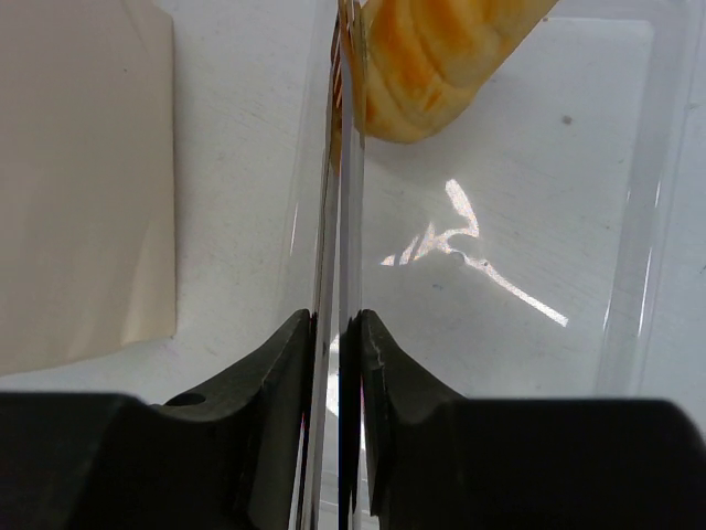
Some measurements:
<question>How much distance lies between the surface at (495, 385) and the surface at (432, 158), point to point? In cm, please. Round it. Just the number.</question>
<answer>16</answer>
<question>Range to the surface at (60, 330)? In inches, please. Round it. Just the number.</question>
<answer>10</answer>
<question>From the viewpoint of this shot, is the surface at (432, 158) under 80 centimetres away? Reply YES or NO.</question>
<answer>YES</answer>
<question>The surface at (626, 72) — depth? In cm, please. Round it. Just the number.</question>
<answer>28</answer>
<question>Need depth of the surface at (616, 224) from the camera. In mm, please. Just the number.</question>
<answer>281</answer>
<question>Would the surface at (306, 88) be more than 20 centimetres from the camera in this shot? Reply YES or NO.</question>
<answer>YES</answer>
